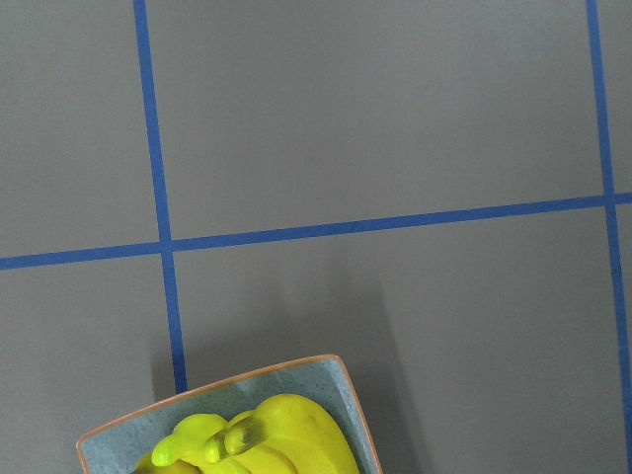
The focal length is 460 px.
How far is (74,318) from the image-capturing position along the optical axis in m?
0.396

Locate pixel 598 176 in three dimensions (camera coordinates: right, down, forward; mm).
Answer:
(262, -58, 424)

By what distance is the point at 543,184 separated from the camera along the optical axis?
42.1 centimetres

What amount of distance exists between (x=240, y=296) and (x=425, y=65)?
0.264 m

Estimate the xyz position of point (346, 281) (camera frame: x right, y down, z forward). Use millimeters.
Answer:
(27, 39, 411)

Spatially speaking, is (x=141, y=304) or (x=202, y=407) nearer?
(x=202, y=407)

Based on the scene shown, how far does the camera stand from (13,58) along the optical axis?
0.389 meters

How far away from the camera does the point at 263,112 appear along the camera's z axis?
403 mm

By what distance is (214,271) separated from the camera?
1.323 ft

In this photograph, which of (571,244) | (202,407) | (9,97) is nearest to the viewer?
(202,407)

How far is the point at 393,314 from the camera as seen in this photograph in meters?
0.414

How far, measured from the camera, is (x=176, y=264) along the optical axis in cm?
40.1

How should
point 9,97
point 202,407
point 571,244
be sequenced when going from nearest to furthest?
point 202,407 → point 9,97 → point 571,244

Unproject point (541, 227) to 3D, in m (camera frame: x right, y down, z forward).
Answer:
(0.207, -0.010, 0.421)

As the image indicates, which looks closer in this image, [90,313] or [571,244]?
[90,313]

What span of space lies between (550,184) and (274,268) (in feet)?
0.867

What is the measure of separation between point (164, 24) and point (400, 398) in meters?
0.391

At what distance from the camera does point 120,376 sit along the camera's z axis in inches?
15.72

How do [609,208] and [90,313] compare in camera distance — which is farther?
[609,208]

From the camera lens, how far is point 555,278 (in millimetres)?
423

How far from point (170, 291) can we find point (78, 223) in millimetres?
98

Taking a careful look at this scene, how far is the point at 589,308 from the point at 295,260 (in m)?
0.276

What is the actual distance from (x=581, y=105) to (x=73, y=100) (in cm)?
45.3
